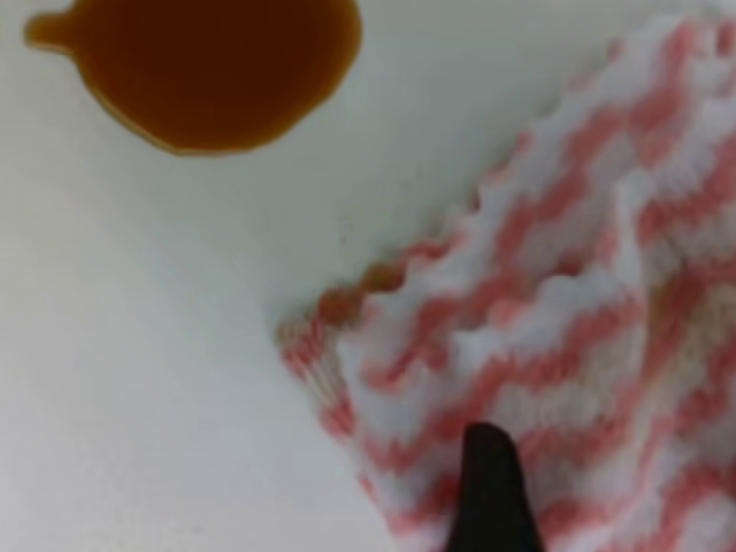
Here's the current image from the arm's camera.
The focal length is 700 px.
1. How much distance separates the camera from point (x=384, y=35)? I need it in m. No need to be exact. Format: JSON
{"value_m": 0.16}
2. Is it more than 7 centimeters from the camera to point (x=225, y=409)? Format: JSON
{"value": true}
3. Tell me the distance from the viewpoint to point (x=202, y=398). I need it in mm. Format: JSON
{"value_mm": 156}
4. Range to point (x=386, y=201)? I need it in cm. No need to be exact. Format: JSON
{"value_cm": 16}
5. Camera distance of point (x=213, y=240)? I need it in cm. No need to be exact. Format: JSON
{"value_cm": 16}
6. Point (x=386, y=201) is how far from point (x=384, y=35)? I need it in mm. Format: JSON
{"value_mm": 38}
